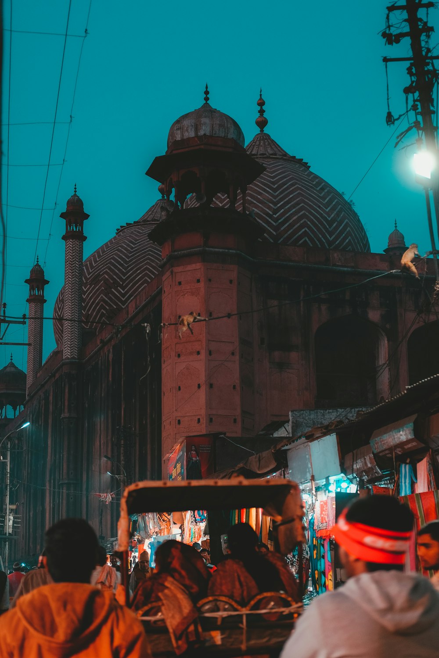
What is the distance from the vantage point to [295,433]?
18.6 metres

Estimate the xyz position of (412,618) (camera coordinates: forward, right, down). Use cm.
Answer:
(215, 47, 71)

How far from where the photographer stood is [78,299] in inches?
1212

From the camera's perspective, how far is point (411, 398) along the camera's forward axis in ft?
29.2

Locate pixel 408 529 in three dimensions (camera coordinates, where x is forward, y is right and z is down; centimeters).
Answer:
(236, 51, 54)

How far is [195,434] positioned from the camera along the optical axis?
20156mm

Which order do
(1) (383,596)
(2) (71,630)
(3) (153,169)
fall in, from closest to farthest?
(1) (383,596) → (2) (71,630) → (3) (153,169)

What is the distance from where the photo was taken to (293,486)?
5.30 m

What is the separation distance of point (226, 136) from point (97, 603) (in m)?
19.9

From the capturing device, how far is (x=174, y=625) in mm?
4434

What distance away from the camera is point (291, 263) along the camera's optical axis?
22.7m

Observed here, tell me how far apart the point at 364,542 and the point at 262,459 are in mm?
10372

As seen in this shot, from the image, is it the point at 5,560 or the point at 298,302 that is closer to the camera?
the point at 298,302

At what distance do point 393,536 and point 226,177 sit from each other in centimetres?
1991

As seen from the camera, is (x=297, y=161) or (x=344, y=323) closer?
(x=344, y=323)

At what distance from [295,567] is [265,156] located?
20776 millimetres

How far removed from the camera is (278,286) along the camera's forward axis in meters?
22.5

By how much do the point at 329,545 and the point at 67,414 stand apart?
21.7m

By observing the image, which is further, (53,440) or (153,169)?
(53,440)

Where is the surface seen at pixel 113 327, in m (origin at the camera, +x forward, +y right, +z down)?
(28.28, -3.45, -0.05)

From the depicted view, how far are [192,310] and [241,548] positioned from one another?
1599cm

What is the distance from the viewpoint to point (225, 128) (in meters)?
21.8

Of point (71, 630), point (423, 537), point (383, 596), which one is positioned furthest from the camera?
point (423, 537)
